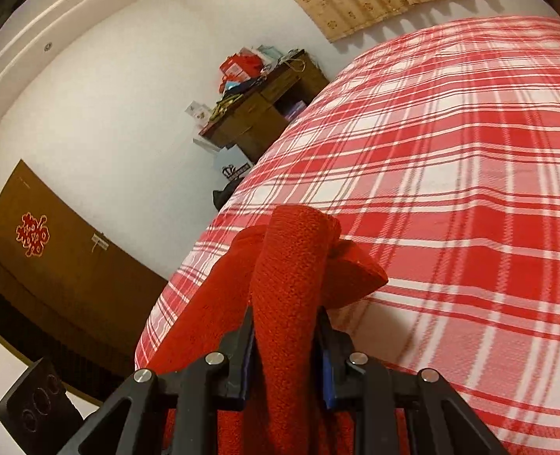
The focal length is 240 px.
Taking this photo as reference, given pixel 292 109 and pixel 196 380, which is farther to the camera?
pixel 292 109

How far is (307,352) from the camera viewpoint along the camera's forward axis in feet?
0.253

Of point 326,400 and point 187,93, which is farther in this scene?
point 187,93

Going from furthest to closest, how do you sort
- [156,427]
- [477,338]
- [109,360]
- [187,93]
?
[187,93]
[109,360]
[477,338]
[156,427]

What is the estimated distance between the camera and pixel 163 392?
0.057 meters

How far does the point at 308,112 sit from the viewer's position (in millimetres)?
710

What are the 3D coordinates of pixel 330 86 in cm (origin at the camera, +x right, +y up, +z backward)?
(19.0, 55.5, -80.8)

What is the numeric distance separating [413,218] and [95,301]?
1.857 m

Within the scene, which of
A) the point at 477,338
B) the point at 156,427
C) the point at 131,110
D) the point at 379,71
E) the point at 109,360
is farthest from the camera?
the point at 131,110

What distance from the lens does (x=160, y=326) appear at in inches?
16.83

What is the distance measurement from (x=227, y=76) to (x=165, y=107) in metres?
0.669

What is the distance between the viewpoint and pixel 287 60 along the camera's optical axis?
1751mm

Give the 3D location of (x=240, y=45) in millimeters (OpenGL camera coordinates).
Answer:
(-425, 1971, -2022)

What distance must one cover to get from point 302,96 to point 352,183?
2019mm

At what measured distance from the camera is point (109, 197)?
154.7 cm

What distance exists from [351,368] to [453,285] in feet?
0.411

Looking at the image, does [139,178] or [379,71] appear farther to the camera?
[139,178]

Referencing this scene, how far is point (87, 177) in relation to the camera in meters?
1.428

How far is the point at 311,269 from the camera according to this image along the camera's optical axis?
9.1 cm

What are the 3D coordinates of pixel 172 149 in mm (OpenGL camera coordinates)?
(-901, 676, -1813)

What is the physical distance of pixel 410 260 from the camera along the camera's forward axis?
0.182 meters

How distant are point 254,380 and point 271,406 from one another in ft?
0.038

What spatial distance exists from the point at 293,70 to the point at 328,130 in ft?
5.834
